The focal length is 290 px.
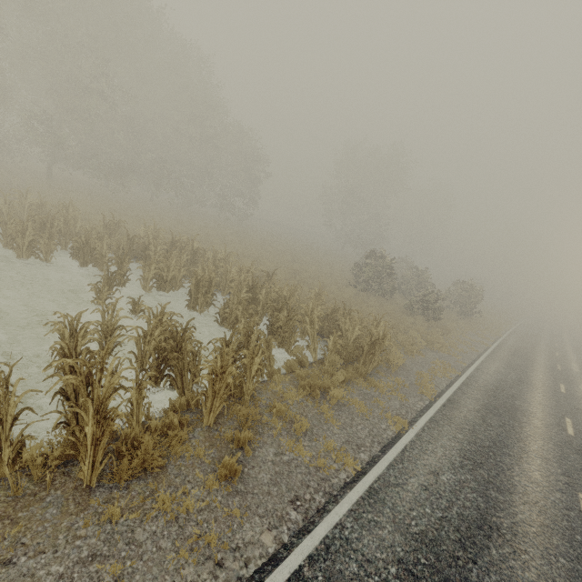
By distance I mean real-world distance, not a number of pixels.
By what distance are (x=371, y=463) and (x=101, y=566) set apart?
4.92 meters

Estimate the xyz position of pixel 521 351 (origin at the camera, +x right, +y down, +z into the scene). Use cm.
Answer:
(1661, 436, 2097)

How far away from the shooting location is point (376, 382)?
9.62 metres

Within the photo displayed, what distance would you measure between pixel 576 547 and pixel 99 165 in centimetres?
3325

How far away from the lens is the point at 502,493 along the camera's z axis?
254 inches

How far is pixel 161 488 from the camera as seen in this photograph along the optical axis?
14.9ft

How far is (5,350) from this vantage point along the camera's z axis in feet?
23.7

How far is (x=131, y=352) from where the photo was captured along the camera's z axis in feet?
23.1

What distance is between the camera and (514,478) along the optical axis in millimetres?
7051

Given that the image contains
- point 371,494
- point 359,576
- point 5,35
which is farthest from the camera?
point 5,35

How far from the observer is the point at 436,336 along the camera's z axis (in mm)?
17141

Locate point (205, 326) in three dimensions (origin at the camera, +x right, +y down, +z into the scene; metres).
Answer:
(-3.30, 1.35, 11.18)

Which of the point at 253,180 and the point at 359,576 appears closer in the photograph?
the point at 359,576

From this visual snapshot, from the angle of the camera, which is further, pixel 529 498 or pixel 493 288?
pixel 493 288

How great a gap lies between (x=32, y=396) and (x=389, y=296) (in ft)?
71.1

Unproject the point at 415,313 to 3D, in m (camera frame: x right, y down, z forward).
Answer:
(9.36, 1.68, 21.95)

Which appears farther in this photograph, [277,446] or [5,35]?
[5,35]

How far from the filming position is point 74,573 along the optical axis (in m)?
3.36

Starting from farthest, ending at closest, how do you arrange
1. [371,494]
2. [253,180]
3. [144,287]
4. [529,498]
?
[253,180] → [144,287] → [529,498] → [371,494]
